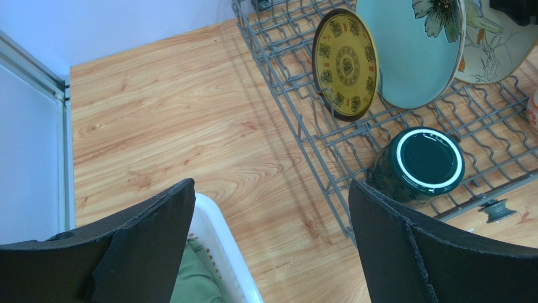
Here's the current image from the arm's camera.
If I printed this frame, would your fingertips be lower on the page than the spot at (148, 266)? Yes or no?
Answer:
No.
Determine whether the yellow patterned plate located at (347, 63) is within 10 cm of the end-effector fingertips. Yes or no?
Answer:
no
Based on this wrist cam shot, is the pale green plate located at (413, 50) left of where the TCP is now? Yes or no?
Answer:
no
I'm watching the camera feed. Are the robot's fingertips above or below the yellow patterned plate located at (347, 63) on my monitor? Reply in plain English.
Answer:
In the shot, the robot's fingertips are below the yellow patterned plate located at (347, 63).
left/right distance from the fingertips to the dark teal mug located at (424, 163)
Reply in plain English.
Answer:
Estimate: 16.9 cm to the right.
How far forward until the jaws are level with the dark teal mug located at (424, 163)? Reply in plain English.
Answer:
Around 10.6 cm forward.
